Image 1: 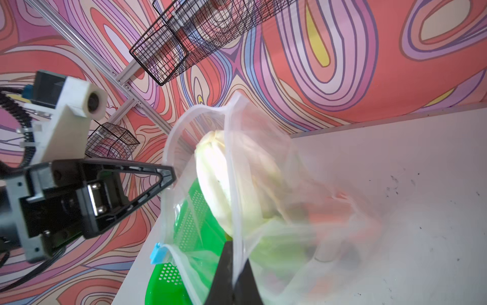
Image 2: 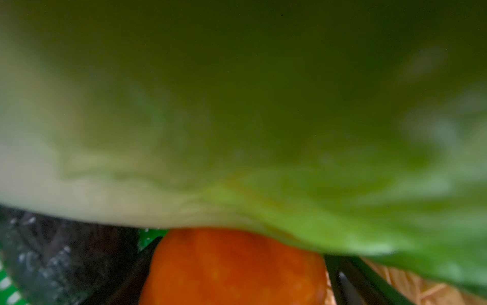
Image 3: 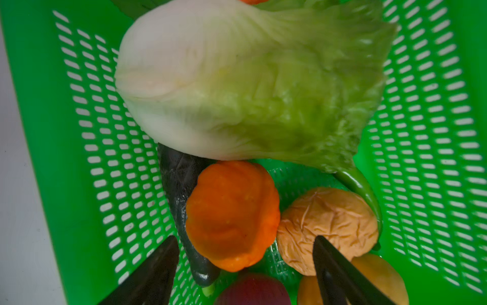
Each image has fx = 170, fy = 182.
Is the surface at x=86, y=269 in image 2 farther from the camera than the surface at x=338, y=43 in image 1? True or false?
false
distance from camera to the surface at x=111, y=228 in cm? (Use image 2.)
7.0cm
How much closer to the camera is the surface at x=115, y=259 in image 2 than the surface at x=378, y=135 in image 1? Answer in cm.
35.8cm
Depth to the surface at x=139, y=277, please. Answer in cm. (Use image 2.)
7.6cm
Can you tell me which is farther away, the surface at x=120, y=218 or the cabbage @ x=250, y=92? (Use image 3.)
the surface at x=120, y=218
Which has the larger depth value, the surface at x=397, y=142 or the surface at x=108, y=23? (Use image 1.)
the surface at x=108, y=23
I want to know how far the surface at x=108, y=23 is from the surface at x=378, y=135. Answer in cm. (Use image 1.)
88.9cm
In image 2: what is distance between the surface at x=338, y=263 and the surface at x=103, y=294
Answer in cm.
9.7cm
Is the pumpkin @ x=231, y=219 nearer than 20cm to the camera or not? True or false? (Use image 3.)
true
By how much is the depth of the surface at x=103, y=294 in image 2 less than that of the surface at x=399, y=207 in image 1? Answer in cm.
26.3cm
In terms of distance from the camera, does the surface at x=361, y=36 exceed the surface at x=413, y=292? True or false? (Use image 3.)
false
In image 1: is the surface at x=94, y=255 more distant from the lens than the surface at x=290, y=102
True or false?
true
